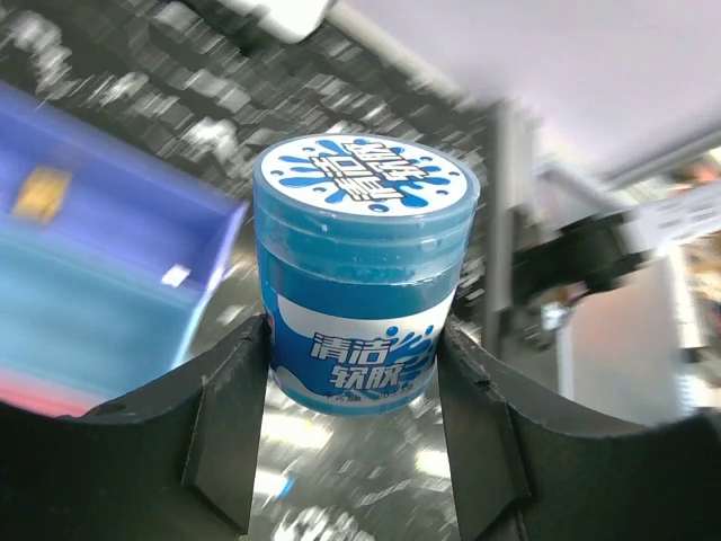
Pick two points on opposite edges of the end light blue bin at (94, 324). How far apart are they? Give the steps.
True size ≈ 18.8 cm
Opposite edges: (22, 373), (127, 147)
Apparent size = √((127 − 22)² + (373 − 147)²) = 249 px
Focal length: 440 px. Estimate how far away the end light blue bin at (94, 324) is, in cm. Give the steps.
Distance = focal length × true size ÷ apparent size = 440 × 18.8 ÷ 249 = 33.2 cm
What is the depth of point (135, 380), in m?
0.31
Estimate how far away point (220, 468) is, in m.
0.09
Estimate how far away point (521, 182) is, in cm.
66.9
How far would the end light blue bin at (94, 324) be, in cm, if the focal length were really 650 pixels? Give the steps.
Distance = focal length × true size ÷ apparent size = 650 × 18.8 ÷ 249 = 49.1 cm
